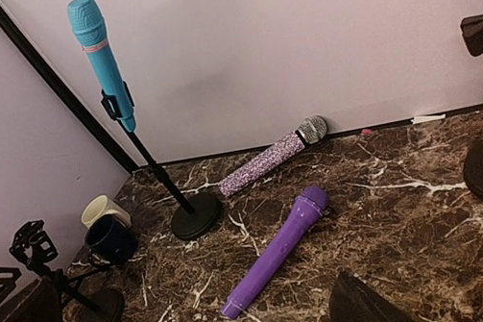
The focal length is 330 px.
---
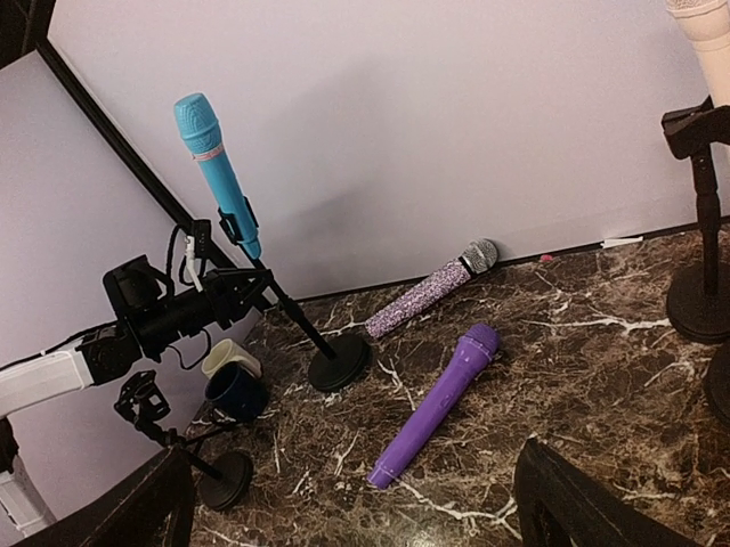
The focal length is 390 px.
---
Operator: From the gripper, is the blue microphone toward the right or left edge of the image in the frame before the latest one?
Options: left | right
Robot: left
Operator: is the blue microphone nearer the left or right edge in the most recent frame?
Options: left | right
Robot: left
